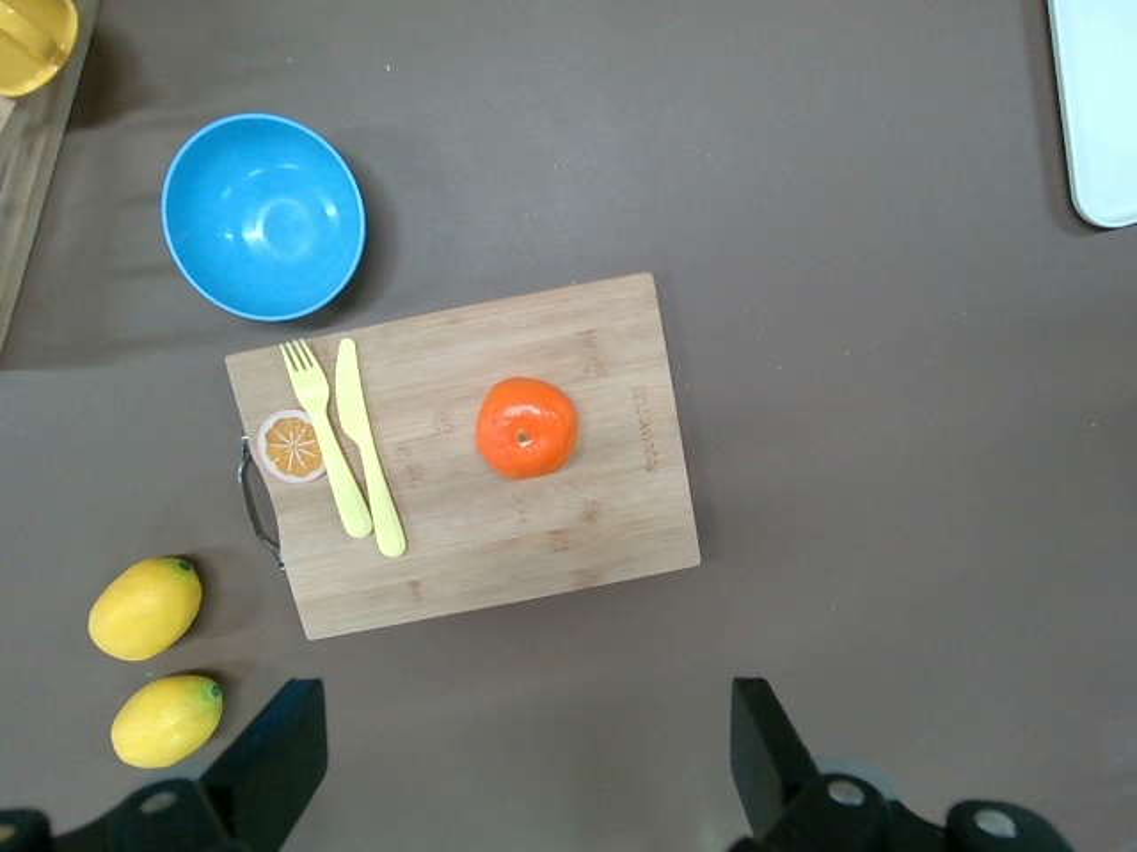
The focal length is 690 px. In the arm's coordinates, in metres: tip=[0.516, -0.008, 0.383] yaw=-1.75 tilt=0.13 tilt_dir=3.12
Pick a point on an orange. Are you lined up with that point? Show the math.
Orange: at (528, 428)
Spot straight below the gripper: (549, 423)
Error right in the image ≈ -0.014 m
Error up in the image ≈ -0.003 m
Image right, in the arm's axes = (cos(yaw), sin(yaw)) = (cos(-1.75), sin(-1.75)) = (-0.178, -0.984)
Image up, in the arm's axes = (-sin(yaw), cos(yaw)) = (0.984, -0.178)
Move = error right * image right + error up * image up = -0.014 * (-0.178, -0.984) + (-0.003) * (0.984, -0.178) = (0.000, 0.014) m
Goal = tip + move = (0.516, -0.008) + (0.000, 0.014) = (0.516, 0.006) m
Length of the move = sqrt(0.000^2 + 0.014^2) = 0.014 m
Lined up (within 0.02 m)? 0.014 < 0.02, so yes
